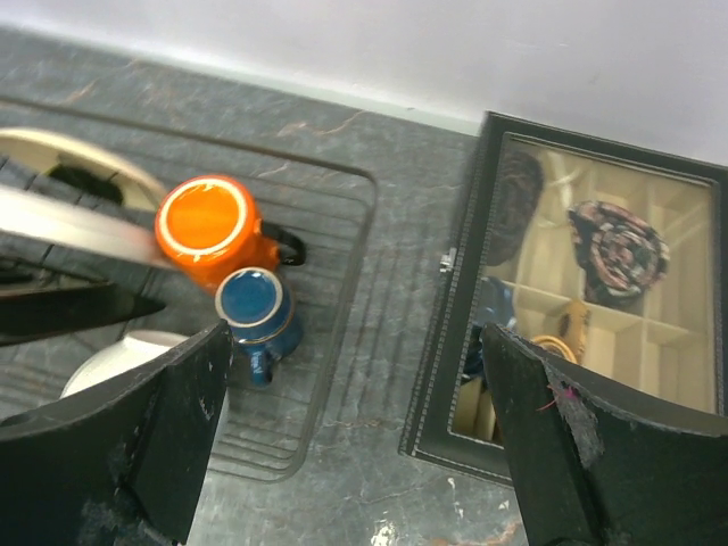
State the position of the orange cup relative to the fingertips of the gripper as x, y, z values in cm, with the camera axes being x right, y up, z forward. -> (-12.0, 5.8, 20.8)
